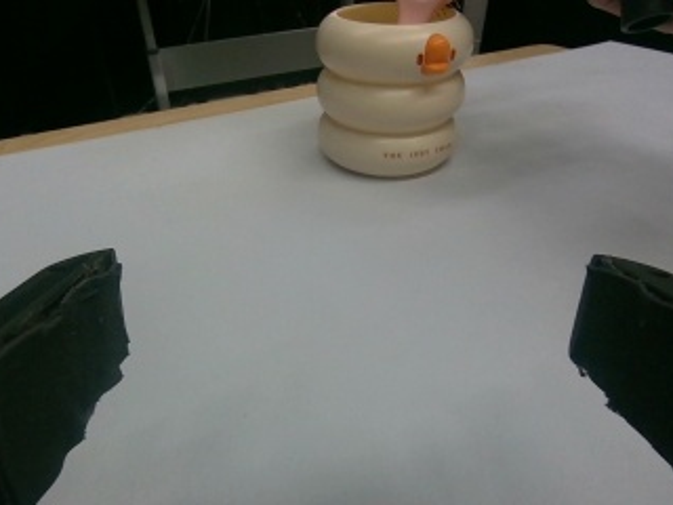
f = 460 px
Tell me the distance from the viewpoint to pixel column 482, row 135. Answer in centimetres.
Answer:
38.7
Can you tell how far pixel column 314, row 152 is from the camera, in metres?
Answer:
0.360
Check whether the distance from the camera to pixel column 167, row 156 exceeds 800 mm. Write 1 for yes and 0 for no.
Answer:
0
